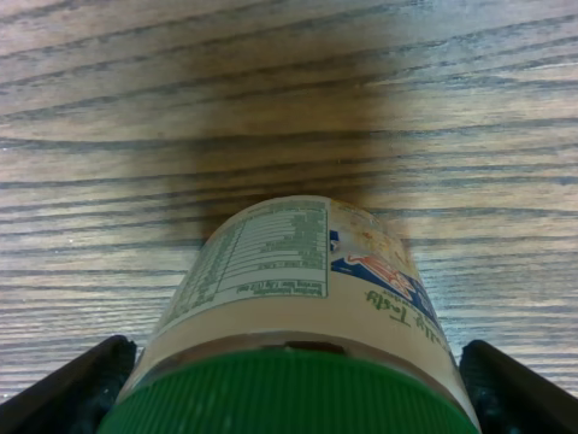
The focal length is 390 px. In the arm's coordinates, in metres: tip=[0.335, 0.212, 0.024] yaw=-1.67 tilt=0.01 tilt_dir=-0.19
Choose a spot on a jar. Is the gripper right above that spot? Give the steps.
Jar: at (301, 283)
Spot straight below the gripper: (308, 287)
Gap right in the picture ≈ -0.001 m
Gap up in the picture ≈ 0.030 m
Picture right, in the arm's axes = (cos(yaw), sin(yaw)) = (cos(-1.67), sin(-1.67)) = (-0.099, -0.995)
Picture up, in the arm's axes = (-sin(yaw), cos(yaw)) = (0.995, -0.099)
Move = gap right × picture right + gap up × picture up = -0.001 × (-0.099, -0.995) + 0.030 × (0.995, -0.099) = (0.030, -0.002) m
New position = tip + move = (0.335, 0.212) + (0.030, -0.002) = (0.365, 0.210) m
Distance to move = √(0.030² + (-0.002)²) = 0.030 m
Lined up (within 0.02 m)? 0.030 ≥ 0.02, so no
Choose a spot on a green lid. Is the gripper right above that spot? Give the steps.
Green lid: at (287, 392)
Spot straight below the gripper: (308, 287)
Gap right in the picture ≈ -0.002 m
Gap up in the picture ≈ 0.027 m (measured in the arm's xy plane; from this camera angle, the point appears below the landing spot)
Picture right, in the arm's axes = (cos(yaw), sin(yaw)) = (cos(-1.67), sin(-1.67)) = (-0.099, -0.995)
Picture up, in the arm's axes = (-sin(yaw), cos(yaw)) = (0.995, -0.099)
Move = gap right × picture right + gap up × picture up = -0.002 × (-0.099, -0.995) + 0.027 × (0.995, -0.099) = (0.027, -0.001) m
New position = tip + move = (0.335, 0.212) + (0.027, -0.001) = (0.362, 0.211) m
Distance to move = √(0.027² + (-0.001)²) = 0.027 m
Lined up (within 0.02 m)? 0.027 ≥ 0.02, so no
